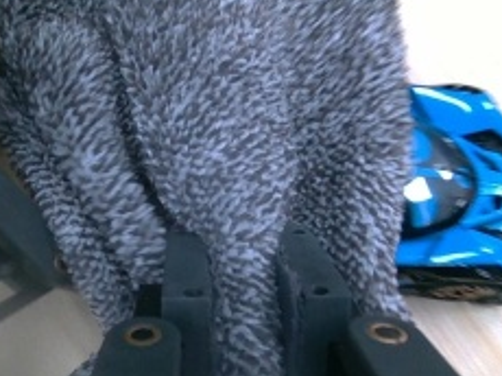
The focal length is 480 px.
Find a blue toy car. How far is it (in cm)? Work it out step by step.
Pixel: (479, 215)
Endpoints: (470, 299), (486, 94)
Span in pixels = √((486 − 470)² + (299 − 94)²) = 206 px
Actual span ≈ 6.5 cm
Distance from the camera = focal length × actual span ÷ span in pixels = 480 × 6.5 ÷ 206 = 15.1 cm
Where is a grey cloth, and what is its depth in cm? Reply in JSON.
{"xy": [199, 101], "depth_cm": 9.0}
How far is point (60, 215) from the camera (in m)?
0.088
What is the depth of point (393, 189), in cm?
9.3
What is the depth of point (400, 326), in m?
0.071
